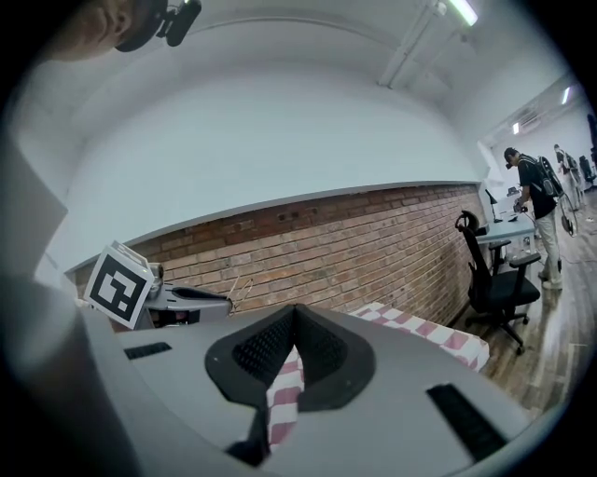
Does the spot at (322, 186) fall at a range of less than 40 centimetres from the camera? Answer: no
